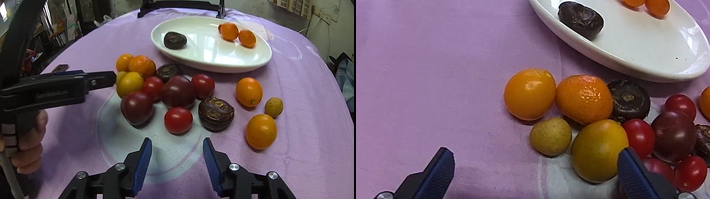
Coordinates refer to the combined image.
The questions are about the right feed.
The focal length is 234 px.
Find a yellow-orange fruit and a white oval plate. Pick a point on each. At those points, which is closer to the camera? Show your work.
Yellow-orange fruit: at (599, 150), depth ≈ 13.2 cm
White oval plate: at (652, 52), depth ≈ 24.5 cm
Compare the depths: 13.2 < 24.5
Answer: yellow-orange fruit
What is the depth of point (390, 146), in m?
0.140
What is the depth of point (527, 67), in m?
0.206
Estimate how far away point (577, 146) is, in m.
0.139
